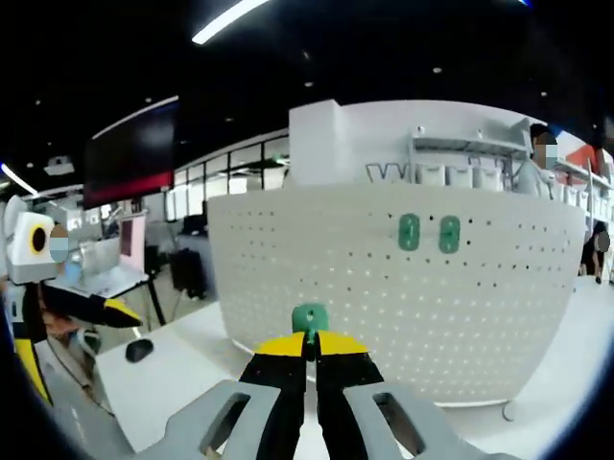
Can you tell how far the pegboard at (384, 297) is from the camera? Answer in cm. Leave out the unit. 25
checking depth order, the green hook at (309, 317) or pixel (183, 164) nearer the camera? green hook at (309, 317)
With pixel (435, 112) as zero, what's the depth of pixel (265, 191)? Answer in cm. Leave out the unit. -163
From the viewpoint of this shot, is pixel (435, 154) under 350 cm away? yep
